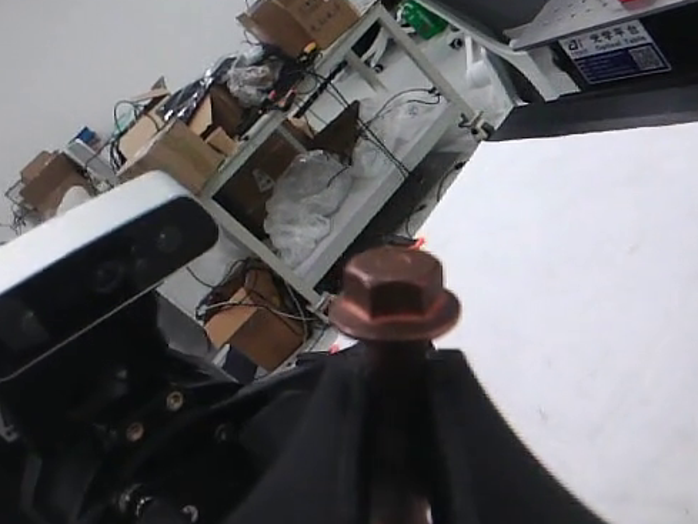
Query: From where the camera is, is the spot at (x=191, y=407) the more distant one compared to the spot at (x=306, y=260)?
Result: No
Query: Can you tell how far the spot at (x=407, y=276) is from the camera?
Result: 101 millimeters
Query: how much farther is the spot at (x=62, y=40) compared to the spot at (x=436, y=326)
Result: 3434 millimeters
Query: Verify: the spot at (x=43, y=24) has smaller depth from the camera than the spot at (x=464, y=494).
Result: No
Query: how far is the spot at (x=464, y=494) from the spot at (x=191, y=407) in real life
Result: 180 millimeters
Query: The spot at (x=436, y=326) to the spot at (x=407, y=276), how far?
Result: 8 millimeters
